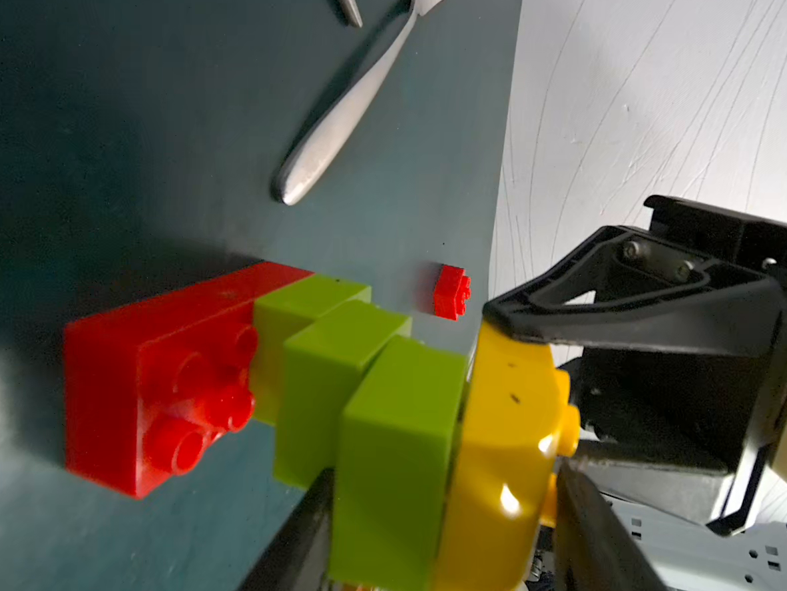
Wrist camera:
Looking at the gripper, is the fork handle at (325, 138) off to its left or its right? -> left
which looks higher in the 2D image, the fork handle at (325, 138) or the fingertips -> the fork handle at (325, 138)
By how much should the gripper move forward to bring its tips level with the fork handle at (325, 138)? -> 3.9 inches
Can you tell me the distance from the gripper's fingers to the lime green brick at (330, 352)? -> 1.5 inches
